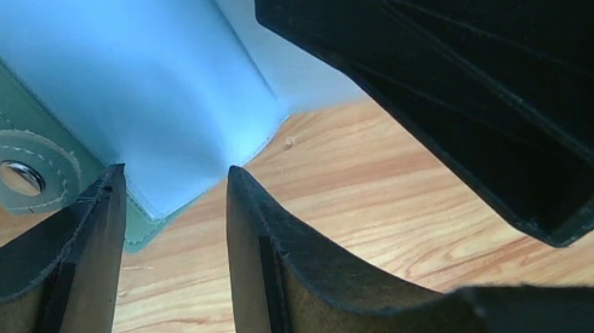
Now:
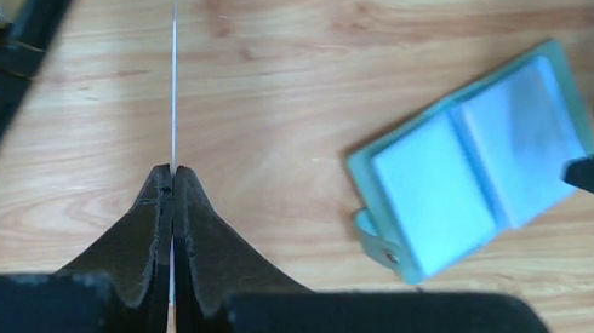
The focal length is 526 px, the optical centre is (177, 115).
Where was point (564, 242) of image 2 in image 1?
hidden
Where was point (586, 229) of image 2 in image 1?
[332, 204]
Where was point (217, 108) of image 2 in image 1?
out of view
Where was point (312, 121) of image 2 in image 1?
out of view
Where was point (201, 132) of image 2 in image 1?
out of view
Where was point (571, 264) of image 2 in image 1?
hidden
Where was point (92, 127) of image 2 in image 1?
out of view
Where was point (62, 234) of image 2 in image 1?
out of view
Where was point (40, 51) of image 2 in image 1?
out of view
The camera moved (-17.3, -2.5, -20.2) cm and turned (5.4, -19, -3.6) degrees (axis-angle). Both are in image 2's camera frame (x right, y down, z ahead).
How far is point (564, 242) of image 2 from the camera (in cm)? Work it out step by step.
Match in image 1: hidden, so can't triangulate
Estimated depth ≈ 36.5 cm
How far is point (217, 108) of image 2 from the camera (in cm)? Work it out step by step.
Match in image 1: out of view, so can't triangulate
Estimated depth ≈ 32.5 cm
